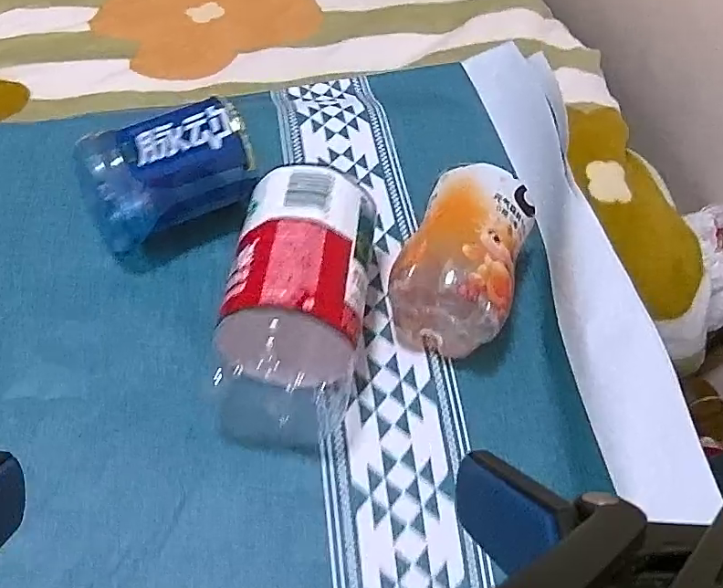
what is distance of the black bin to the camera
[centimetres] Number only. Not in view.
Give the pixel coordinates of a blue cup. 170,175
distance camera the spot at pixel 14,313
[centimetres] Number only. 32.5
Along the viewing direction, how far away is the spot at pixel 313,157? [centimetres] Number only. 41.4
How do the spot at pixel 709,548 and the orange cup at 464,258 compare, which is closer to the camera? spot at pixel 709,548
